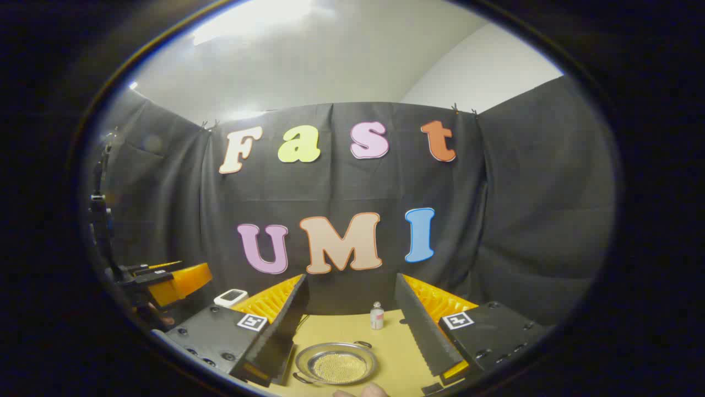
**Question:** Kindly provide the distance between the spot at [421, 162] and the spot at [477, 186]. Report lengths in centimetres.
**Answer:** About 37.6 centimetres apart.

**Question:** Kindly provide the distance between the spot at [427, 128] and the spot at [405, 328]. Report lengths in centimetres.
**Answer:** About 120.1 centimetres apart.

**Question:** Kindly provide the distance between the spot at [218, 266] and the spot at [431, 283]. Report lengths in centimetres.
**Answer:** About 111.4 centimetres apart.

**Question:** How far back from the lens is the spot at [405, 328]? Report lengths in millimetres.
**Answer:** 586 millimetres.

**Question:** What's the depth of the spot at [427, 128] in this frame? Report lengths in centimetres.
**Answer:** I'd say 88.1 centimetres.

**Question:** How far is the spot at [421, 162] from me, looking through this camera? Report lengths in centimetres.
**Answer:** 84.3 centimetres or so.

